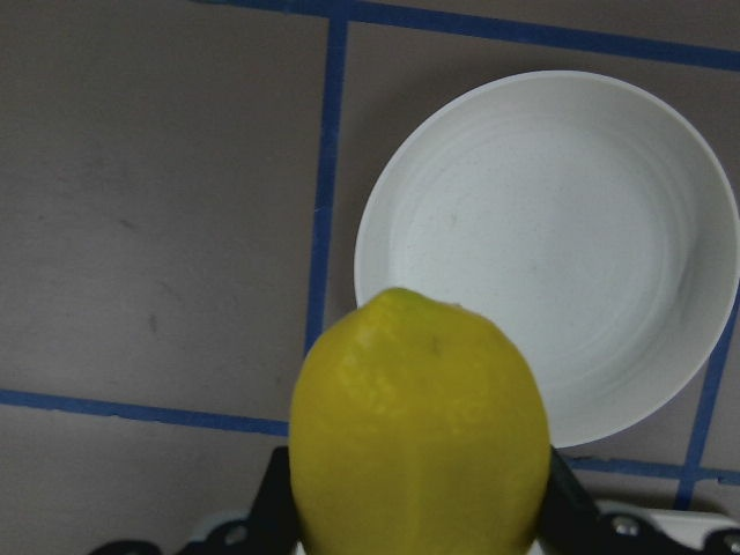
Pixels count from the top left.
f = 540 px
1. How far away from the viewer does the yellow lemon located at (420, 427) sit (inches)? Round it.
5 in
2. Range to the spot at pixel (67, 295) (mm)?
310 mm
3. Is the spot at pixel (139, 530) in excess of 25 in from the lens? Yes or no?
No
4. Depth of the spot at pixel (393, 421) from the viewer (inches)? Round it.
5 in
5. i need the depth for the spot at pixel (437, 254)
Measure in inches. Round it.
12 in
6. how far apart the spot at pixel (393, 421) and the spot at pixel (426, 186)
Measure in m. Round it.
0.18 m
